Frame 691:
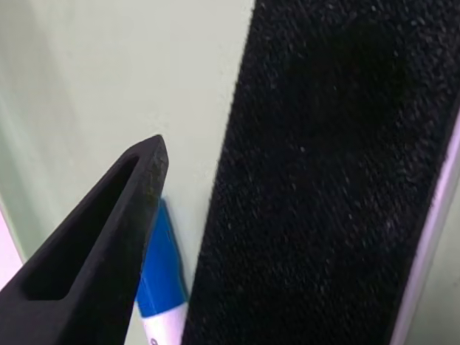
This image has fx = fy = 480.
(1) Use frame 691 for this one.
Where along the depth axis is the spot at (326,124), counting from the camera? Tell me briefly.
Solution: 10.7 cm, roughly.
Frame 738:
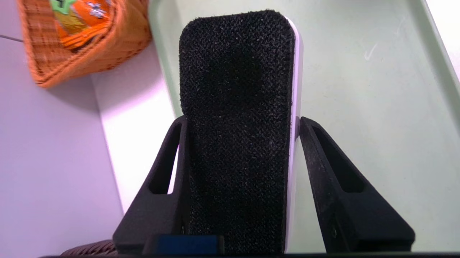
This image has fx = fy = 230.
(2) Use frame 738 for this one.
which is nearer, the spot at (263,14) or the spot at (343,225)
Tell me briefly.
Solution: Should be the spot at (343,225).
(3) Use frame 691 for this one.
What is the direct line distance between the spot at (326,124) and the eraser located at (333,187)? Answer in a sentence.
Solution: My estimate is 1.5 cm.
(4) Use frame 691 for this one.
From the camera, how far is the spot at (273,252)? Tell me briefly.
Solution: Somewhere near 11.6 cm.
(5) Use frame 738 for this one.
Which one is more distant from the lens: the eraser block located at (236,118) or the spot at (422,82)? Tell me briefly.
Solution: Looks like the spot at (422,82).
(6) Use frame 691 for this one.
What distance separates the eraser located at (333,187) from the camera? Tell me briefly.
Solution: Estimated at 10.7 cm.
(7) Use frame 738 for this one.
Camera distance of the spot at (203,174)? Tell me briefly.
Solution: Close to 12.6 cm.
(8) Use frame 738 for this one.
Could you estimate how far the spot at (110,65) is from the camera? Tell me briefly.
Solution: 34.1 cm from the camera.
